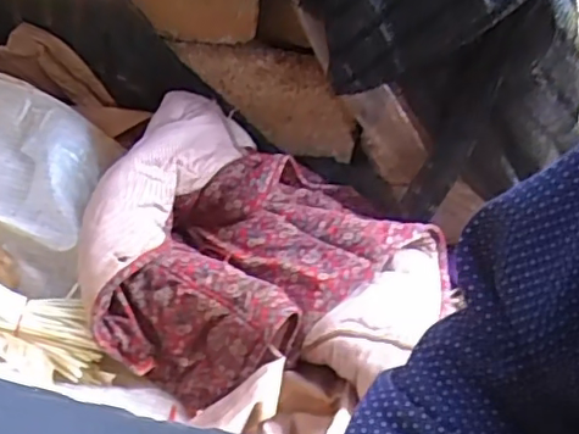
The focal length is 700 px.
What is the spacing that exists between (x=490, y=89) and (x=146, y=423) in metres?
0.804

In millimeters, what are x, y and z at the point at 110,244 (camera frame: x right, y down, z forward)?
(-212, 33, 807)

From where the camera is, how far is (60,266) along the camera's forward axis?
36.59 inches

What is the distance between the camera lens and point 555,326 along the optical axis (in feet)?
1.096

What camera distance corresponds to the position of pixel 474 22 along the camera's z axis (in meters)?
0.930

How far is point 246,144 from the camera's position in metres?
1.052

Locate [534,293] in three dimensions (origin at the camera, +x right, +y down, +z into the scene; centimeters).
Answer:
(10.9, 3.5, 34.4)

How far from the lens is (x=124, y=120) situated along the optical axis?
3.443 ft

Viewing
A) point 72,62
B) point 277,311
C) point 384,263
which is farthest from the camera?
point 72,62

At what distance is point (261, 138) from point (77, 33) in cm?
32.2

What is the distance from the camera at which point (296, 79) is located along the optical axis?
106.4 centimetres

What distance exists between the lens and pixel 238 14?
3.306ft

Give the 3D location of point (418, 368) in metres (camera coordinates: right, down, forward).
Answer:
(0.068, 0.082, 0.396)

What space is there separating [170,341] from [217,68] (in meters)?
0.440

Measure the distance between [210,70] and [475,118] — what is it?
0.389 meters

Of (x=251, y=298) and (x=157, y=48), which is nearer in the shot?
(x=251, y=298)

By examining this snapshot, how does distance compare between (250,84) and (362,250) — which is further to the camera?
(250,84)

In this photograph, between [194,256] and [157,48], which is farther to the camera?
[157,48]

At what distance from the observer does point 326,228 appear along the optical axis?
0.952 m

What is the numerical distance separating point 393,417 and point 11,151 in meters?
0.757

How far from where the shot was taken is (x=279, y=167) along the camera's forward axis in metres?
0.987

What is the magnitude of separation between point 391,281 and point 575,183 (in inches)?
22.53

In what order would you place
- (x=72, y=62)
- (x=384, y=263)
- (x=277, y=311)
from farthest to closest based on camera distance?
(x=72, y=62)
(x=384, y=263)
(x=277, y=311)
